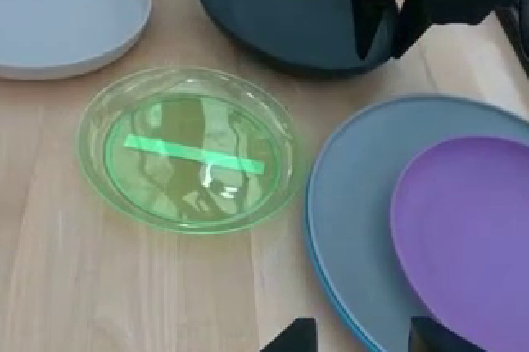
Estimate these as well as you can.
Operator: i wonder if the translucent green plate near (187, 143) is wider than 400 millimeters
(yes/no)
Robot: No
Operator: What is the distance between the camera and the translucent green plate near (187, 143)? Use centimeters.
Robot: 38.4 centimeters
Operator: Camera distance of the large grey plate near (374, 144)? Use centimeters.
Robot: 41.2 centimeters
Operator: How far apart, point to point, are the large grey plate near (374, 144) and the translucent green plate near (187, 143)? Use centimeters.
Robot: 14.1 centimeters
